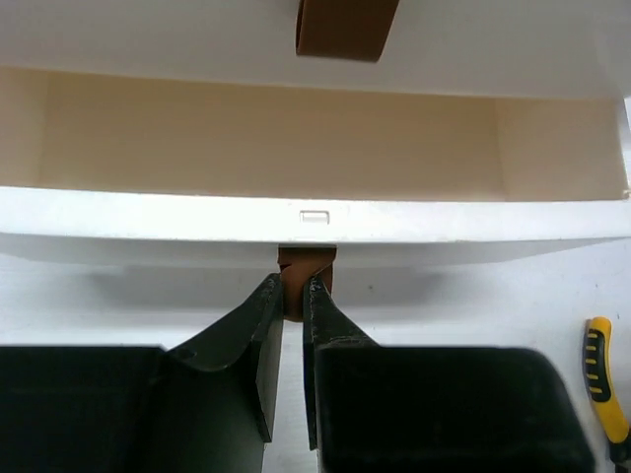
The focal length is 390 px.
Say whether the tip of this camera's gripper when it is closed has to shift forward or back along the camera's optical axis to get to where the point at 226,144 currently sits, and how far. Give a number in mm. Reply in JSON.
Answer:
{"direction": "forward", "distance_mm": 42}

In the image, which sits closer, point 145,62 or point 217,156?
point 145,62

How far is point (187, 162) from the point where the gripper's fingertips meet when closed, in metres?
0.084

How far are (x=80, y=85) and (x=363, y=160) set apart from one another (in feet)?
0.466

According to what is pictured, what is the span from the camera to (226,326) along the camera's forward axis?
0.092 m

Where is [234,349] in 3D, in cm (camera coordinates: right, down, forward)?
(-1.5, 2.2, 7.8)

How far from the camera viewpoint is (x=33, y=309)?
0.777 feet

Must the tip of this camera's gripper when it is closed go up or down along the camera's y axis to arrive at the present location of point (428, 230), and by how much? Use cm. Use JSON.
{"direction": "up", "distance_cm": 2.0}

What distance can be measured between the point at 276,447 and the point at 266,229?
0.185 m

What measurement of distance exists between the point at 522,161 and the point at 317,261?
0.130m

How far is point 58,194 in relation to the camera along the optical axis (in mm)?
107

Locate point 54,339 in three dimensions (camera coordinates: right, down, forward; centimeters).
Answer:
(-15.6, 6.1, 23.5)

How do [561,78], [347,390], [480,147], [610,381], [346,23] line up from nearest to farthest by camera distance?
[347,390] < [346,23] < [561,78] < [480,147] < [610,381]

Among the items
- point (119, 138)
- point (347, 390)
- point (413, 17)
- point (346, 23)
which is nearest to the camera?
point (347, 390)

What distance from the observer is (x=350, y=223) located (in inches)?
4.59

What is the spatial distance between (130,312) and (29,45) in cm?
17.3

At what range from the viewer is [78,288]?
0.797 feet

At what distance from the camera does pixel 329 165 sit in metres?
0.196

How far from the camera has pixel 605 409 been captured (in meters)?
0.270

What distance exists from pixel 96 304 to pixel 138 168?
109 millimetres

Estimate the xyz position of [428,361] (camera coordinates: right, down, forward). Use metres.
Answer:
(0.010, 0.010, 0.033)

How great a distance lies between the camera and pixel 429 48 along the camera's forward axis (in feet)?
0.380

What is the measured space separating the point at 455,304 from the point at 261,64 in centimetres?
22.5

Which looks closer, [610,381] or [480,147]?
[480,147]

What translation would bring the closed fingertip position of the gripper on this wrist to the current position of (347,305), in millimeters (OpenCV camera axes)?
(32, 28, 117)

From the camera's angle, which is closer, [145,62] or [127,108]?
[145,62]

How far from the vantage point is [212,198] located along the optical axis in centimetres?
11.4
